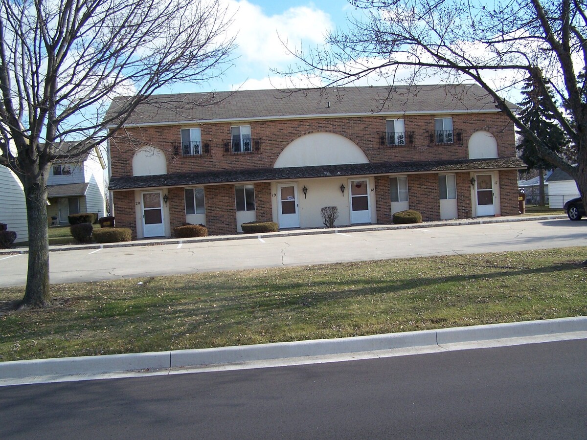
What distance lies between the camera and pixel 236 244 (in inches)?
742

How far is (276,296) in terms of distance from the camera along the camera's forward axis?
8.86m

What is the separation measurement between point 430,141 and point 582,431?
23.5 meters

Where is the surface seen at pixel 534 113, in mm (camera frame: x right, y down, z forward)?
(7935, -3520, 16375)

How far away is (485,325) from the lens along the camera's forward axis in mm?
6801

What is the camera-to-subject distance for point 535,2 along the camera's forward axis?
9641 mm

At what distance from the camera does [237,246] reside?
17953mm

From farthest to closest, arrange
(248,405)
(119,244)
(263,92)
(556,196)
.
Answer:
(556,196) > (263,92) > (119,244) > (248,405)

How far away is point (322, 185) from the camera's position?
83.8ft

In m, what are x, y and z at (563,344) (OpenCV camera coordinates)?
(3.39, 1.57, 6.23)

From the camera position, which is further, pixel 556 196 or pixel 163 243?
pixel 556 196

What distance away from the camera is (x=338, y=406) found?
474cm

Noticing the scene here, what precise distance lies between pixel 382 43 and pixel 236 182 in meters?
14.3

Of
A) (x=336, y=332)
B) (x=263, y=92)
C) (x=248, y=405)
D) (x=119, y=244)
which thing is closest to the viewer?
(x=248, y=405)

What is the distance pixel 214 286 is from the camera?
32.6 ft

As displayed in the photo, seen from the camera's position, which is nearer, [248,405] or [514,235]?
[248,405]

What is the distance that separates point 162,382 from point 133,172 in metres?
20.6

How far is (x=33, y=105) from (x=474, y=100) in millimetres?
23905

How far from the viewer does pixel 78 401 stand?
16.7 feet

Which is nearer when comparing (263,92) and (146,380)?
(146,380)

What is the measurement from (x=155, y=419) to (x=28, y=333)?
3.67m

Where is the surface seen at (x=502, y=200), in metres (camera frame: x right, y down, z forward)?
(11.22, -1.04, 26.69)

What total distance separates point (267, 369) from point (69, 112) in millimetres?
5907
